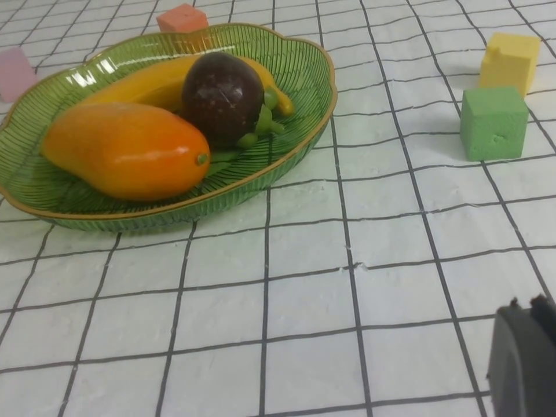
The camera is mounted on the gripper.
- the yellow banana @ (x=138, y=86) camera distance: 40.0 cm
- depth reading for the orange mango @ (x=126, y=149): 31.4 cm
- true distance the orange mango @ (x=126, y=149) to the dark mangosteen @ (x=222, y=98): 7.5 cm
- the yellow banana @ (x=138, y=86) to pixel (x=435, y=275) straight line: 25.8 cm
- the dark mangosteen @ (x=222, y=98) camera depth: 35.4 cm
